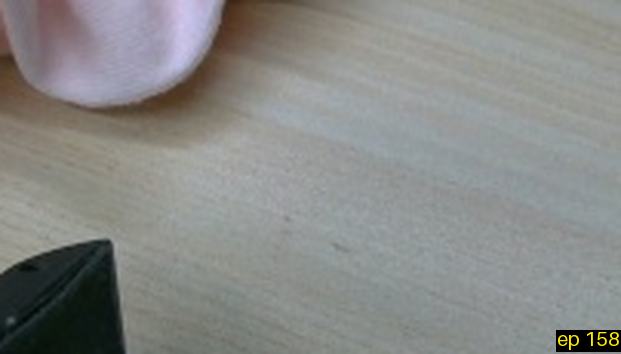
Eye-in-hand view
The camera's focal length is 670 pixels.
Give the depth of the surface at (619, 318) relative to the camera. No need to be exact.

10 centimeters

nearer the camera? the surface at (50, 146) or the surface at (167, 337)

The surface at (167, 337)

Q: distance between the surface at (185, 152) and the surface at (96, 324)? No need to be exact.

5 centimeters

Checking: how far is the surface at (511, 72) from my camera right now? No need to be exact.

12 centimeters

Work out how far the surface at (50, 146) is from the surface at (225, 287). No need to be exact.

4 centimeters

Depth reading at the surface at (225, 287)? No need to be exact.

11 centimeters

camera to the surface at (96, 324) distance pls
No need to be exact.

8 centimeters

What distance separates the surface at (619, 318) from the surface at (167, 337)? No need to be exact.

7 centimeters

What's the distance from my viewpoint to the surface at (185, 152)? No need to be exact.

12 centimeters

